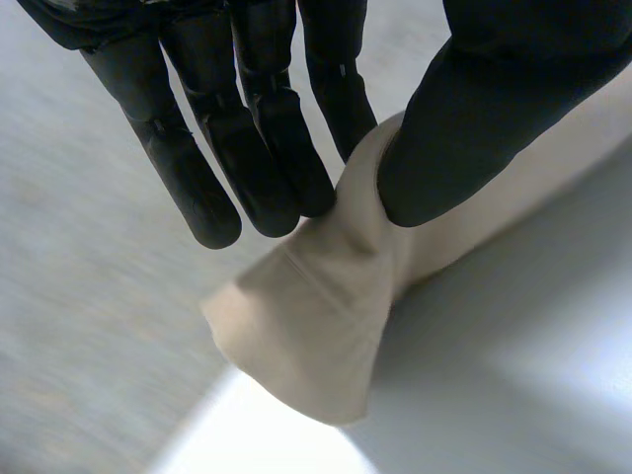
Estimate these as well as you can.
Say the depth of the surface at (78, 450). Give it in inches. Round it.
23 in.
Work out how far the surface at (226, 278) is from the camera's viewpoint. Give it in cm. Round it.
65 cm.
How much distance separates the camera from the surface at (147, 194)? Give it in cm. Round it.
61 cm.
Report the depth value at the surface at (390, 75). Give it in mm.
749 mm.
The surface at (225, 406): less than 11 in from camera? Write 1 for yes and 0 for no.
0
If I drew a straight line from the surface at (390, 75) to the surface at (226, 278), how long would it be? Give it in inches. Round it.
19 in.
